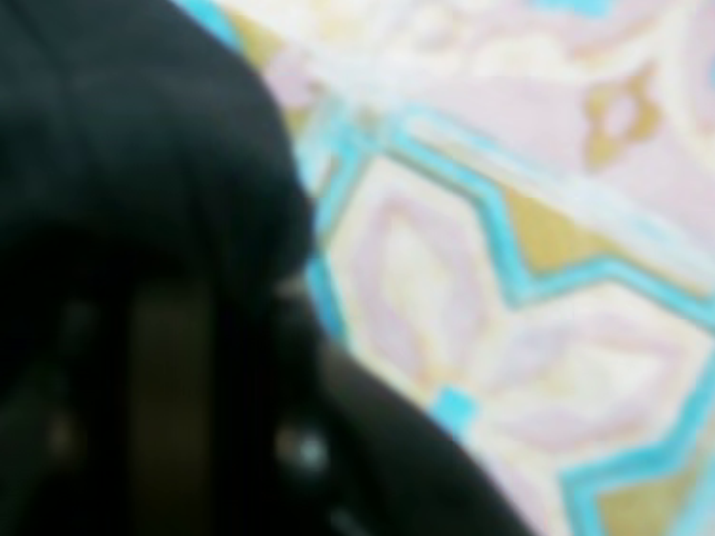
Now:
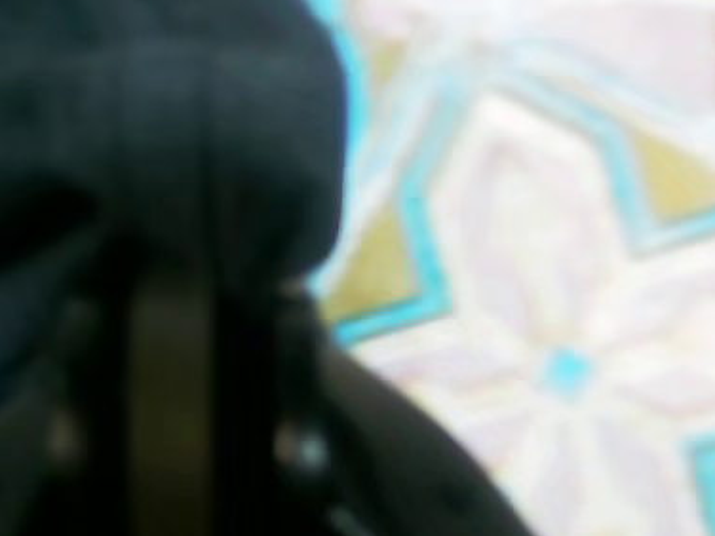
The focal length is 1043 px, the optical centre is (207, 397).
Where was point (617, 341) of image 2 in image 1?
[498, 382]
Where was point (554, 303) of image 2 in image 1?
[439, 349]
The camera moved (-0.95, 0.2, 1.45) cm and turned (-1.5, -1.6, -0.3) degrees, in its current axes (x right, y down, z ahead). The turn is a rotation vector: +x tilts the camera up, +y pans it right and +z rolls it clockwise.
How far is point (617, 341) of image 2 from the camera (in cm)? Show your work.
Same point in image 1: (498, 382)
Lens distortion: small
Without the rotation = (498, 382) rotated by (1.5, 1.6, 0.3) degrees = (530, 356)
Disparity in x = 530 − 617 = -87 px
Pixels from centre = 530 − 207 = 323 px
Depth = (focal length × move right − pixels from centre × move ahead) / disparity = (1043 × (-0.95) − 323 × 1.45) / (-87) = (-990.85 − 468.35) / (-87) = -1459.2 / (-87) = 16.8 cm
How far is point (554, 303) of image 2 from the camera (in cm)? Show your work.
Same point in image 1: (439, 349)
Lens distortion: small
Without the rotation = (439, 349) rotated by (1.5, 1.6, 0.3) degrees = (470, 322)
Disparity in x = 470 − 554 = -84 px
Pixels from centre = 470 − 207 = 263 px
Depth = (focal length × move right − pixels from centre × move ahead) / disparity = (1043 × (-0.95) − 263 × 1.45) / (-84) = (-990.85 − 381.35) / (-84) = -1372.2 / (-84) = 16.3 cm
